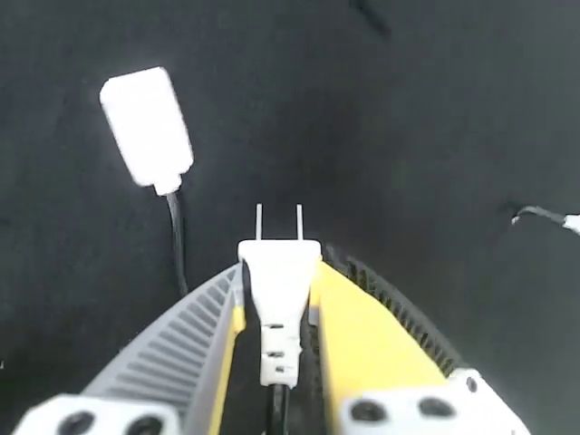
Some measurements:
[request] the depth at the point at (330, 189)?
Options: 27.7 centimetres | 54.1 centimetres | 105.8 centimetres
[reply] 27.7 centimetres
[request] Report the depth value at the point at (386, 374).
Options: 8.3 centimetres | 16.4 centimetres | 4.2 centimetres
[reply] 8.3 centimetres
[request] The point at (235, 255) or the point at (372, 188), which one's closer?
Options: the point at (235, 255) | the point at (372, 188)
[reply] the point at (235, 255)
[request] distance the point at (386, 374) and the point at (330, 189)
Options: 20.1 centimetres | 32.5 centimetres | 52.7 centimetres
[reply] 20.1 centimetres
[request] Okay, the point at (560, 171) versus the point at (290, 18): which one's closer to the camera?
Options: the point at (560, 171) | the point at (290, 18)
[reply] the point at (290, 18)
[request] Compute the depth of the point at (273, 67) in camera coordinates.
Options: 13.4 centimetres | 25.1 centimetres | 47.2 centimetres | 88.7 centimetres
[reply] 25.1 centimetres
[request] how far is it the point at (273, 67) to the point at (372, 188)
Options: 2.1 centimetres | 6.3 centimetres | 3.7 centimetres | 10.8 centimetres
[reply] 10.8 centimetres
